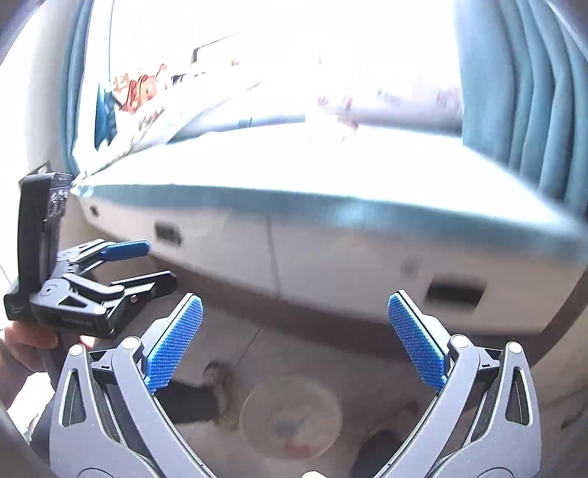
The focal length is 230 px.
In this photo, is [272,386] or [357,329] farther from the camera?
[357,329]

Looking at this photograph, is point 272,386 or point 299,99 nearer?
point 272,386

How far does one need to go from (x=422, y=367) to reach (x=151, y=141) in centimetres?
80.3

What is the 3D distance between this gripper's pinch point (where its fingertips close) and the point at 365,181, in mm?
127

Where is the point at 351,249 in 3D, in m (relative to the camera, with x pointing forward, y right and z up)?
(0.234, 0.059, -0.017)

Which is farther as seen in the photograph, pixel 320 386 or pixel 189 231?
pixel 320 386

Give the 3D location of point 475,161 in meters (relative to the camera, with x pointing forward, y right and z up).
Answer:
(0.274, 0.300, 0.119)

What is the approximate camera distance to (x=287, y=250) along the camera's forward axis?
27.0 centimetres

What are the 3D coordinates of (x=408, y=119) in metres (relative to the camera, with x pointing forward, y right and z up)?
(0.533, 0.324, 0.327)

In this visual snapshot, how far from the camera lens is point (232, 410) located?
60.9cm

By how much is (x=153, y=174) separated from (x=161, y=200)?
0.084 m

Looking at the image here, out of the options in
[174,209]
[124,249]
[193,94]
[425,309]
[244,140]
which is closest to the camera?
[124,249]

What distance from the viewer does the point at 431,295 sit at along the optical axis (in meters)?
0.220

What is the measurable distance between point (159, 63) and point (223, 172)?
846 millimetres

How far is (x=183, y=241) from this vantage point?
34.7cm

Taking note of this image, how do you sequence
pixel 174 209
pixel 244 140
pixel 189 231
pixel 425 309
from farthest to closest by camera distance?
1. pixel 244 140
2. pixel 189 231
3. pixel 174 209
4. pixel 425 309

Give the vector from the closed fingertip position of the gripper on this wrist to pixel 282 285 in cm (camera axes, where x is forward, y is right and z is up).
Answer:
(17.8, -1.9, -3.6)

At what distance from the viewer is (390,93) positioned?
19.96 inches

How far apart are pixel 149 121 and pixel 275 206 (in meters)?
0.660

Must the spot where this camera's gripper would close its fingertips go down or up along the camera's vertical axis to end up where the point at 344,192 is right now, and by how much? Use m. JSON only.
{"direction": "up", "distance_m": 0.070}

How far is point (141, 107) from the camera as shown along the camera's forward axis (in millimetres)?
629

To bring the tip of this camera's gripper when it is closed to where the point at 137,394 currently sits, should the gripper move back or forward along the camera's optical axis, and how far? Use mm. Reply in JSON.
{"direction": "back", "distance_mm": 87}

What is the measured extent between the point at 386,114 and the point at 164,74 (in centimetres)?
84.3

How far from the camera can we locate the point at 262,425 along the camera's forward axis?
1.573ft

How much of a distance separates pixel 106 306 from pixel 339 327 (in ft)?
2.368

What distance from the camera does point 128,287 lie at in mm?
129

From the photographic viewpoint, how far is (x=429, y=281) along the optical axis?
213 millimetres
